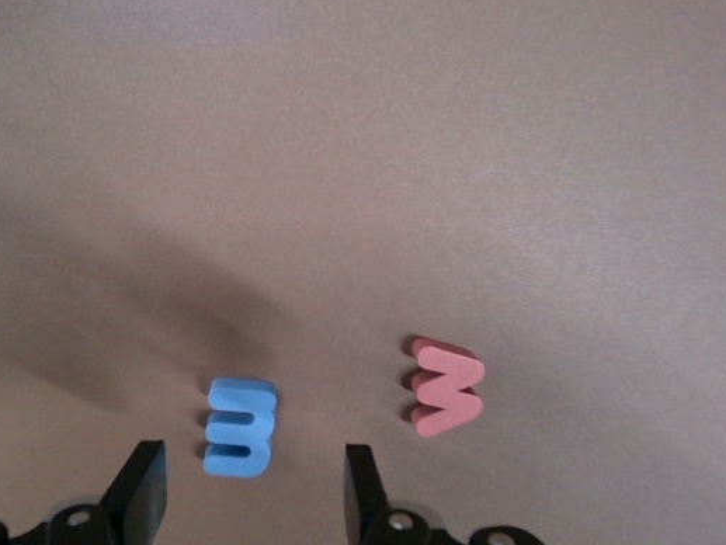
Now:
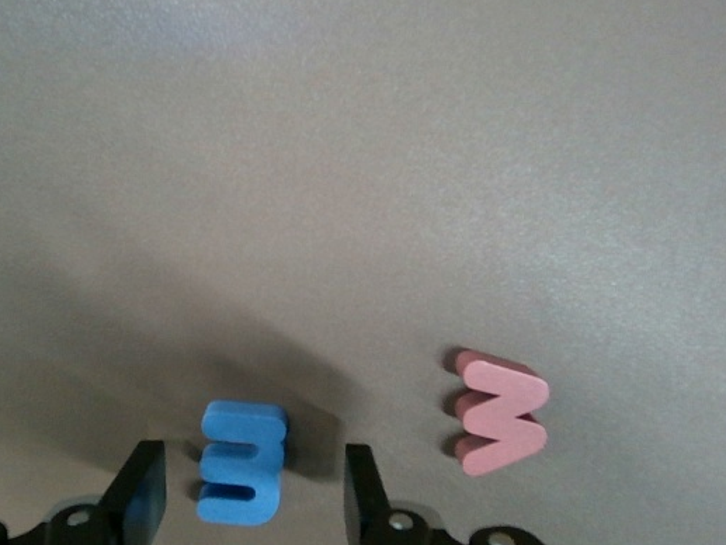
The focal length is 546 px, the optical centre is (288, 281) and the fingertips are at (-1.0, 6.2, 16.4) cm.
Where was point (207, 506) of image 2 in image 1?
[211, 462]
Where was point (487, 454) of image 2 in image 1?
[436, 419]
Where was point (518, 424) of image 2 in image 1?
[461, 396]
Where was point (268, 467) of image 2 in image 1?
[262, 431]
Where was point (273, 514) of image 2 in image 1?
[264, 468]
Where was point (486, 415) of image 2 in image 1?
[435, 389]
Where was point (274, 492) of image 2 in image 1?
[266, 451]
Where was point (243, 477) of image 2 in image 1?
[241, 439]
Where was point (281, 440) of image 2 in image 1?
[272, 409]
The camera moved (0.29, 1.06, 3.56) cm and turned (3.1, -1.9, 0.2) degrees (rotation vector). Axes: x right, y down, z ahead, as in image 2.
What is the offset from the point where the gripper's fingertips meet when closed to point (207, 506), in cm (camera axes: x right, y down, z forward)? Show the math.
Match in image 1: (211, 462)
Lens distortion: small
With the camera's turn undone = (211, 462) rotated by (-3.1, 1.9, -0.2) degrees = (229, 495)
Shift in x = 229 - 207 = 22 px
Pixels from centre = 229 - 288 = -59 px
Depth = (focal length × move right - pixels from centre × move ahead) / shift = (546 × 0.29 - (-59) × 3.56) / 22 = (158.34 - (-210.04)) / 22 = 368.38 / 22 = 16.7 cm
Right of the camera = (x - centre x) × depth / focal length = (207 - 288) × 16.7 / 546 = -2.5 cm
Down from the camera = (y - centre y) × depth / focal length = (506 - 281) × 16.7 / 546 = 6.9 cm
Offset = (right, down, depth) - fingertips = (-2.5, 6.9, 16.7) - (-1.0, 6.2, 16.4) = (-1.5, 0.7, 0.3) cm
Between the fingers? yes
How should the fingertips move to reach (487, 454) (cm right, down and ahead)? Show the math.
Match in image 1: (436, 419)
Lens distortion: small
With the camera's turn undone = (436, 419) rotated by (-3.1, 1.9, -0.2) degrees = (459, 452)
Shift in x = 459 - 487 = -28 px
Pixels from centre = 459 - 288 = 171 px
Depth = (focal length × move right - pixels from centre × move ahead) / shift = (546 × 0.29 - 171 × 3.56) / (-28) = (158.34 - 608.76) / (-28) = -450.42 / (-28) = 16.1 cm
Right of the camera = (x - centre x) × depth / focal length = (487 - 288) × 16.1 / 546 = 5.9 cm
Down from the camera = (y - centre y) × depth / focal length = (454 - 281) × 16.1 / 546 = 5.1 cm
Offset = (right, down, depth) - fingertips = (5.9, 5.1, 16.1) - (-1.0, 6.2, 16.4) = (6.9, -1.1, -0.3) cm
Between the fingers? no
